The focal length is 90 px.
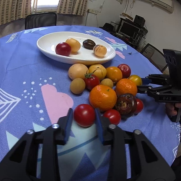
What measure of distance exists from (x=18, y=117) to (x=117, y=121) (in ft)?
0.492

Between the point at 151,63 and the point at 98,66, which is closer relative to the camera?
the point at 98,66

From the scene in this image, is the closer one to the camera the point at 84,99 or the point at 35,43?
the point at 84,99

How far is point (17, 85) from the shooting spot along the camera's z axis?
123 mm

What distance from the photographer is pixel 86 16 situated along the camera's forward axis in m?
1.085

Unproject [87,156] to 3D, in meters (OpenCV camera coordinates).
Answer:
(-0.002, 0.085, 0.086)

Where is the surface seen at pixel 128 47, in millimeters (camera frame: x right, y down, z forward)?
(230, -251, 429)

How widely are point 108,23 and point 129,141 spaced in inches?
69.02

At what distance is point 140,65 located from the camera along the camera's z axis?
1.065 feet

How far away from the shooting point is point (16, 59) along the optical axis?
0.533 feet

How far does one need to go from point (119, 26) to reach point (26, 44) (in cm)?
189.3

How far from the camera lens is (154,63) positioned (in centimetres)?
119.0

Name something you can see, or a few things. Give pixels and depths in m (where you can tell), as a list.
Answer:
- dark monitor (128, 30): 1.291 m
- red tomato (84, 115): 0.105 m
- bench (7, 72)

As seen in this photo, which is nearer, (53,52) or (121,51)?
(53,52)

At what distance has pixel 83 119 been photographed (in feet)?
0.342

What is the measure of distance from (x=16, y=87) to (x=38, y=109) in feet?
0.237

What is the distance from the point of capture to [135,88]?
6.07 inches

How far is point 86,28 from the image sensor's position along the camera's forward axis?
0.512 m
